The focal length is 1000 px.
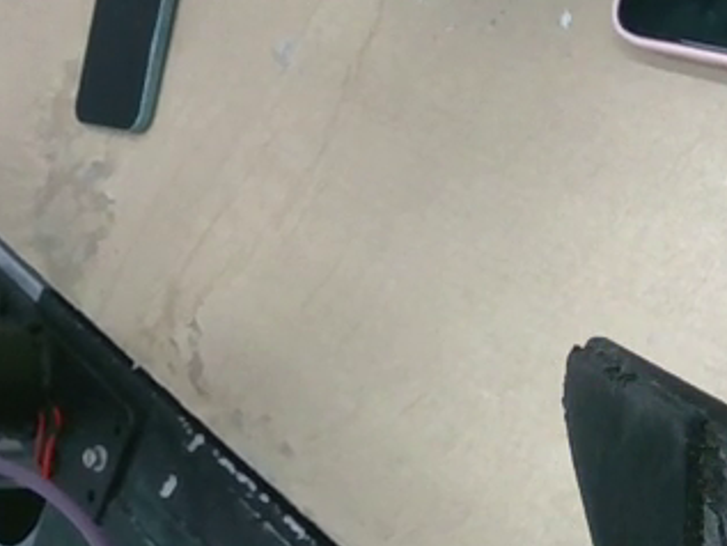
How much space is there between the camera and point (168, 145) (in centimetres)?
52.9

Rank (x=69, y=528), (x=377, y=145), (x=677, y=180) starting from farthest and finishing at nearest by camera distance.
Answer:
(x=69, y=528)
(x=377, y=145)
(x=677, y=180)

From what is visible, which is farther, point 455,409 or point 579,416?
point 455,409

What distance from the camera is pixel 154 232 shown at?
52.7 cm

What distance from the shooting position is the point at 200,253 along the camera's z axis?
50.2 cm

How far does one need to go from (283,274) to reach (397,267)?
0.221 feet

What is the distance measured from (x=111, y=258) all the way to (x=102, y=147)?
0.220 feet

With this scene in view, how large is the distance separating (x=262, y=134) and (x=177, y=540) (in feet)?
0.66

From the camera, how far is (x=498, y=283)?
386 millimetres

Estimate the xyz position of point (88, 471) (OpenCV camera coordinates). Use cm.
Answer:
(-14.8, 10.6, 52.4)

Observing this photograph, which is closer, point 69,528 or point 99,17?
point 69,528

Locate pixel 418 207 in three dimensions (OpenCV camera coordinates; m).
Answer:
(0.022, -0.027, 0.415)

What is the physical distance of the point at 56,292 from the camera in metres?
0.58

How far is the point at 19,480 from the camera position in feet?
1.78

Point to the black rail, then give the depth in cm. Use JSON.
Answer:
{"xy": [253, 540], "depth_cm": 45.2}

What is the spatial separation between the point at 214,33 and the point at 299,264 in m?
0.14

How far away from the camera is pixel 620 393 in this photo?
130 millimetres

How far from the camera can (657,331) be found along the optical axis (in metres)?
0.34
